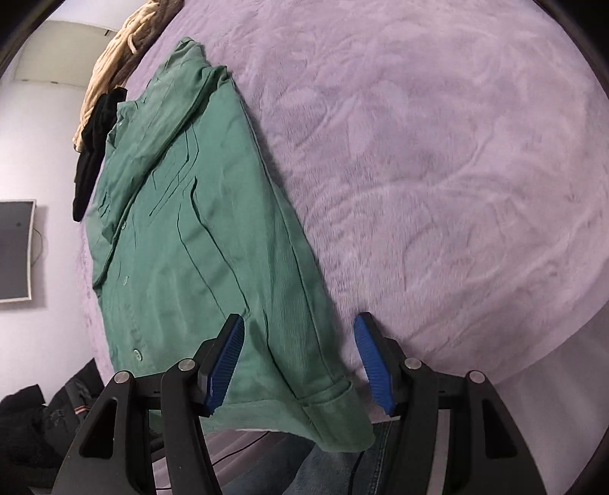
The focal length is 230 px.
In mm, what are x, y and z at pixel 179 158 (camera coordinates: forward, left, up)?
(209, 127, 108)

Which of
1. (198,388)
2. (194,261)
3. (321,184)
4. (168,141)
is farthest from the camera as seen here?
(168,141)

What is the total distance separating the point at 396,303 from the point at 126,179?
381 millimetres

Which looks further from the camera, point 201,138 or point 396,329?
point 201,138

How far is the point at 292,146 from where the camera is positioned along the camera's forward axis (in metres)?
0.136

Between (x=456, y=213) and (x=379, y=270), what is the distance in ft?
0.150

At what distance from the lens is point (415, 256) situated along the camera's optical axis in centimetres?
9.8

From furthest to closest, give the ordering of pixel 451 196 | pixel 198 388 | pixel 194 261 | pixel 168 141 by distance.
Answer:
pixel 168 141 > pixel 194 261 > pixel 451 196 > pixel 198 388

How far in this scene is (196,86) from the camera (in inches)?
7.33

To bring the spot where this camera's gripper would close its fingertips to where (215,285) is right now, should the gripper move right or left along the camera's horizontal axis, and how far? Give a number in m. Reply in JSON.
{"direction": "left", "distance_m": 0.055}

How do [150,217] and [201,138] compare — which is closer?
[201,138]

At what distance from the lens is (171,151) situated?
0.725 feet

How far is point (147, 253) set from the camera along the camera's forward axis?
235 mm

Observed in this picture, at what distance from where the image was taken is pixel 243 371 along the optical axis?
5.09 inches

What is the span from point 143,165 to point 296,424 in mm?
330

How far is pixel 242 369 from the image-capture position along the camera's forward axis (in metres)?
0.130

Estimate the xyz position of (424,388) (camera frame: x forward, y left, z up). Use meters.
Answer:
(0.059, -0.040, -0.041)

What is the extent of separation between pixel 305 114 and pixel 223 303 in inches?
5.20

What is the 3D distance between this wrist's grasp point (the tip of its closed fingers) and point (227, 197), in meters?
0.093

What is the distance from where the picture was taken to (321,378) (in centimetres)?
11.0

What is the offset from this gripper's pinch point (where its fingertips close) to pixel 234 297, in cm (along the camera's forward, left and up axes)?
(0.7, 4.0, 1.4)

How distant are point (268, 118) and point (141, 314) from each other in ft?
0.799

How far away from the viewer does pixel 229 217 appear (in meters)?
0.142

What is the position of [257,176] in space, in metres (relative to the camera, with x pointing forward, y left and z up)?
(0.128, 0.024, 0.048)

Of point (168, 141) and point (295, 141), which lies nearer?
point (295, 141)

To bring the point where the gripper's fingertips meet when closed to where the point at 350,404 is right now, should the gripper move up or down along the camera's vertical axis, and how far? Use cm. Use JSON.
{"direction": "down", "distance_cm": 3.9}

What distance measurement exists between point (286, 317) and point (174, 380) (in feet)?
0.209
